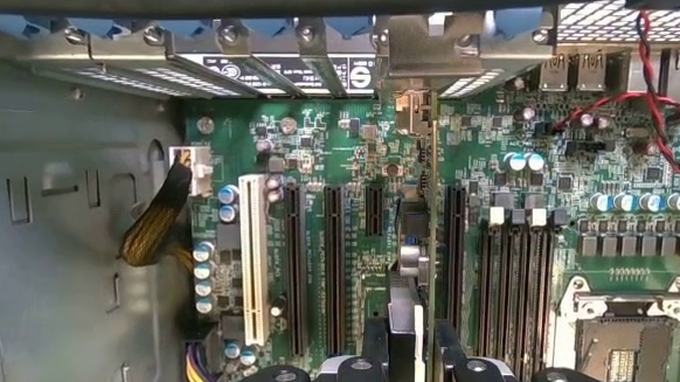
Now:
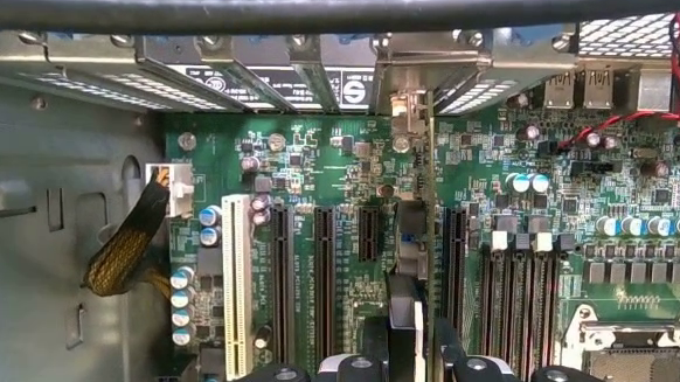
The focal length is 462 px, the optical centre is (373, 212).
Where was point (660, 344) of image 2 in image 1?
[650, 313]
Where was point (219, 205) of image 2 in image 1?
[236, 184]
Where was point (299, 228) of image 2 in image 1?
[310, 205]
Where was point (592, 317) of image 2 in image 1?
[585, 288]
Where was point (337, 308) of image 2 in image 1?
[346, 280]
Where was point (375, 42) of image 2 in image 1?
[375, 37]
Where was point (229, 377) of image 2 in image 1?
[248, 342]
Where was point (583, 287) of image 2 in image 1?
[577, 260]
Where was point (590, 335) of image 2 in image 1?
[583, 305]
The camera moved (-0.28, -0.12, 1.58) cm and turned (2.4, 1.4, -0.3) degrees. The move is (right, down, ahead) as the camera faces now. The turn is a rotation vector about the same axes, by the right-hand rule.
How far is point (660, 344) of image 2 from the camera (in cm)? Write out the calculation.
Same point in image 1: (650, 313)
Lens distortion: small
Corrected for the turn = (650, 313) rotated by (-2.4, -1.4, 0.3) degrees = (637, 333)
Disparity in x = 637 − 660 = -23 px
Pixels from centre = 637 − 373 = 264 px
Depth = (focal length × move right − pixels from centre × move ahead) ÷ disparity = (462 × (-0.28) − 264 × 1.58) ÷ (-23) = (-129.36 − 417.12) ÷ (-23) = -546.48 ÷ (-23) = 23.8 cm
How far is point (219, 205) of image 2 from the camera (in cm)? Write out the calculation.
Same point in image 1: (236, 184)
Lens distortion: small
Corrected for the turn = (236, 184) rotated by (-2.4, -1.4, 0.3) degrees = (224, 202)
Disparity in x = 224 − 219 = 5 px, too small to triangulate
Estimated depth ≈ 21.7 cm
